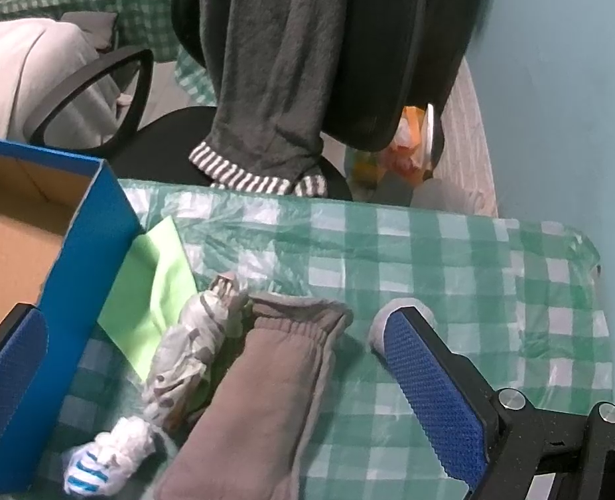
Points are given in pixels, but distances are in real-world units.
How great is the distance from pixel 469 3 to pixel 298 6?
1.929ft

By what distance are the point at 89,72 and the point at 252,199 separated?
1.470 feet

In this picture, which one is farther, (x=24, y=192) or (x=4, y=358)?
(x=24, y=192)

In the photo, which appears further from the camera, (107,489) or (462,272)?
(462,272)

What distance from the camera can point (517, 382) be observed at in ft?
1.17

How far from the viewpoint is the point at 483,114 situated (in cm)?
88.4

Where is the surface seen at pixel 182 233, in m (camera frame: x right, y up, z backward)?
(-0.126, 0.016, -0.402)

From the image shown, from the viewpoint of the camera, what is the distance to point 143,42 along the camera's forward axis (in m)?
1.41

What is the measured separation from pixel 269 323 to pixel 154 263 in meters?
0.15

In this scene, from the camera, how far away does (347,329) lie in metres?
0.38

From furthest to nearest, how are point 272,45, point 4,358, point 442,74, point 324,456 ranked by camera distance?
point 442,74
point 272,45
point 324,456
point 4,358

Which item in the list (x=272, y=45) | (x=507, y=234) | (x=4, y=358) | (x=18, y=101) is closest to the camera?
(x=4, y=358)

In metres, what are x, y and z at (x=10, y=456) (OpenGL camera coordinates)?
(-0.224, -0.181, -0.238)

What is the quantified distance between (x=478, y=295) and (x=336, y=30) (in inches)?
15.70

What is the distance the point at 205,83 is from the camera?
1.45 meters

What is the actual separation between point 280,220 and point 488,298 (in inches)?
9.17

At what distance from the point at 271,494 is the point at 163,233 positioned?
26.9 cm

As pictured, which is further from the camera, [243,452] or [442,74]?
[442,74]

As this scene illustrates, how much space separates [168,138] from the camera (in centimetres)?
73.1

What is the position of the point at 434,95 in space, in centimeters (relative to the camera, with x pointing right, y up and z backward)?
(39.5, 43.4, -111.7)

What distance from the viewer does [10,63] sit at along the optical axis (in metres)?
0.85

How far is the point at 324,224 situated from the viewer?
418mm

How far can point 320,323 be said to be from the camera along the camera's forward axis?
0.32m
